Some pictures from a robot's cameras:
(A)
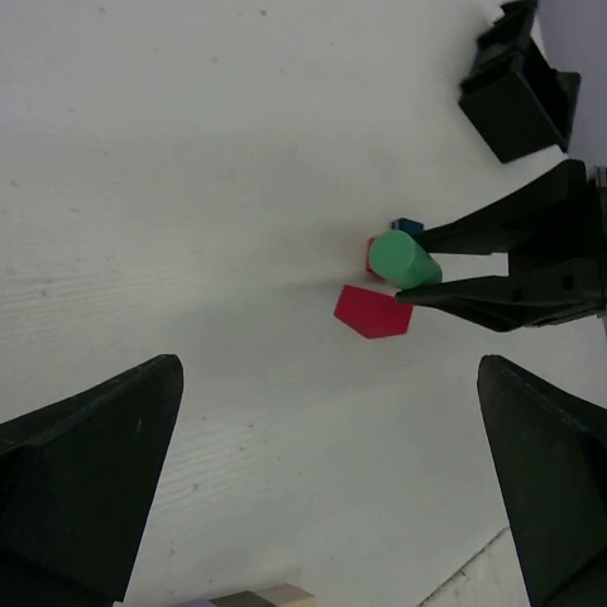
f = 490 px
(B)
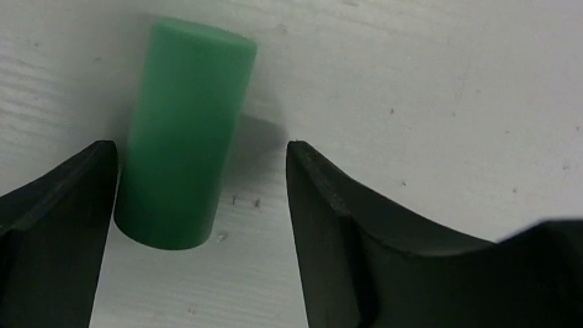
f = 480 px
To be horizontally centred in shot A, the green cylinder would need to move left.
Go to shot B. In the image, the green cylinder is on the left.
